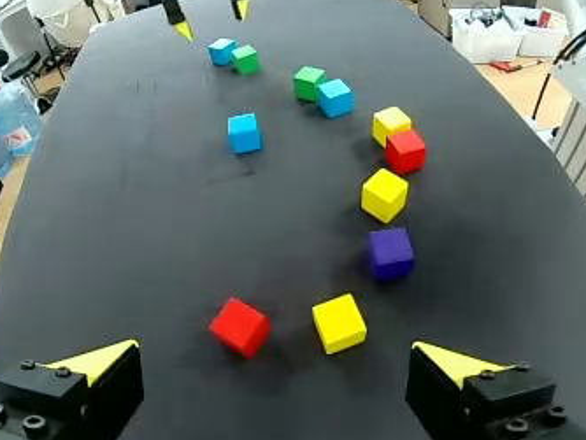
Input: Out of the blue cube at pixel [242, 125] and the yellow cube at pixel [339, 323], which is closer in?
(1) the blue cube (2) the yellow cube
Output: (2)
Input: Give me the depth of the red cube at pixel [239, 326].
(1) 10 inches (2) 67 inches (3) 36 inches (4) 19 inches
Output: (1)
